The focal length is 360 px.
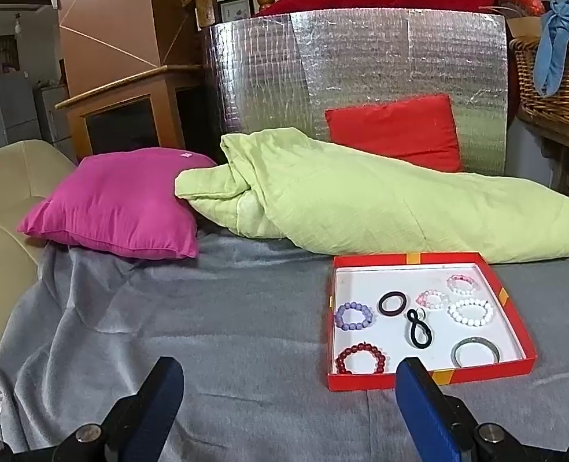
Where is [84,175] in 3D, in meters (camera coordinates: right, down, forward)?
(-0.446, -0.134, 0.700)

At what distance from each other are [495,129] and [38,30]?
205.74 inches

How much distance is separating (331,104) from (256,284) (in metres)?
0.742

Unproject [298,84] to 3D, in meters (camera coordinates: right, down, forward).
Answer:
(0.046, -0.486, 1.104)

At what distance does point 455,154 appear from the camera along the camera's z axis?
1.000 metres

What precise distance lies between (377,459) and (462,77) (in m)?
1.125

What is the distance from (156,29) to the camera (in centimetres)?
89.5

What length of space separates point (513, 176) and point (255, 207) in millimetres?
1011

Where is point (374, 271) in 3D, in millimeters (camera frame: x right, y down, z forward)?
(155, 69, 597)

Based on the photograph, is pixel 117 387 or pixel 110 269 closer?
pixel 117 387

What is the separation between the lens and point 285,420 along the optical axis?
35.3 cm

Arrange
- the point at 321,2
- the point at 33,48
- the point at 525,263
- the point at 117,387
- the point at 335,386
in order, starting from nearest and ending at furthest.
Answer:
the point at 335,386, the point at 117,387, the point at 525,263, the point at 321,2, the point at 33,48

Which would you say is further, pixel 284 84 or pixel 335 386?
pixel 284 84

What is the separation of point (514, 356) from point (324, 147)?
0.587 metres

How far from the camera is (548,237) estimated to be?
53.4cm

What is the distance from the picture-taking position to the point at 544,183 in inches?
42.30

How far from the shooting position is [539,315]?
1.426 feet

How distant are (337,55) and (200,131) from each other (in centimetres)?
52.4

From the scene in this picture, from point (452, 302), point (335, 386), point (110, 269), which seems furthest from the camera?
point (110, 269)

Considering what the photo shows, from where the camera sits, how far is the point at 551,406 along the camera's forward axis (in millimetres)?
289

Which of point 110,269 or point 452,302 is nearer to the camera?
point 452,302

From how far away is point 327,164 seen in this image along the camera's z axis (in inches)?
25.96

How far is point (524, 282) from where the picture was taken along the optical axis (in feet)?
1.688
